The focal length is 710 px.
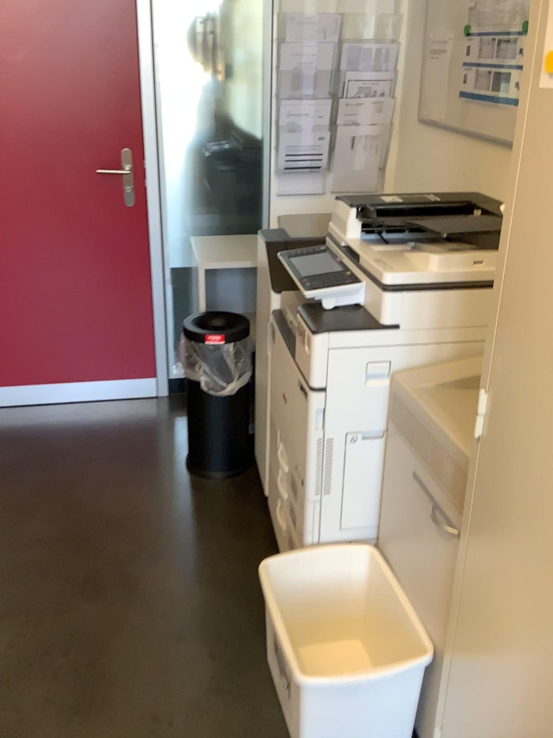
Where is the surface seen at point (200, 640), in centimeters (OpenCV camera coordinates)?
(-21, 76, 202)

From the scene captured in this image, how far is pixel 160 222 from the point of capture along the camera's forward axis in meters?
3.11

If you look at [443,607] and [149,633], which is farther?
[149,633]

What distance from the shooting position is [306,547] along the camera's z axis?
6.46ft

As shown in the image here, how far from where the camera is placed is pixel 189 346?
2.68 m

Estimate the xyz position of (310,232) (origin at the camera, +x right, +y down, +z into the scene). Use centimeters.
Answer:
(11, -44, 228)

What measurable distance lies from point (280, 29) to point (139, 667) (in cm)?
236

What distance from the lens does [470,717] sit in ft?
4.63

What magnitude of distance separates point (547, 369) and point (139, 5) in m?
2.38

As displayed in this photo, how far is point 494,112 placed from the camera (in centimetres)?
212

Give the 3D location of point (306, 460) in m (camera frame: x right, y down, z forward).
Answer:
(0.08, 0.23, 1.85)

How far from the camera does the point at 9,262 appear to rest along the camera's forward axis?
119 inches

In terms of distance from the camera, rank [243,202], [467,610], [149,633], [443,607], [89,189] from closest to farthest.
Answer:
[467,610]
[443,607]
[149,633]
[89,189]
[243,202]

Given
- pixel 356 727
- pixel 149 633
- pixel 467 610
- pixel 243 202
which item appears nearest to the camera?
pixel 467 610

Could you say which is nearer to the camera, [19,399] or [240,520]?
[240,520]

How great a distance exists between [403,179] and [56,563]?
6.51 ft

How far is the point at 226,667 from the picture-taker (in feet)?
6.35

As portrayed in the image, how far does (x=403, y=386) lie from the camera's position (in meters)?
1.66

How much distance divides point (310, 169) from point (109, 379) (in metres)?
1.34

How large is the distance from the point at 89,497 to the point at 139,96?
62.9 inches

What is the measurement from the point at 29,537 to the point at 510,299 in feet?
6.18

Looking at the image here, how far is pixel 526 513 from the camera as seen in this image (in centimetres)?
110
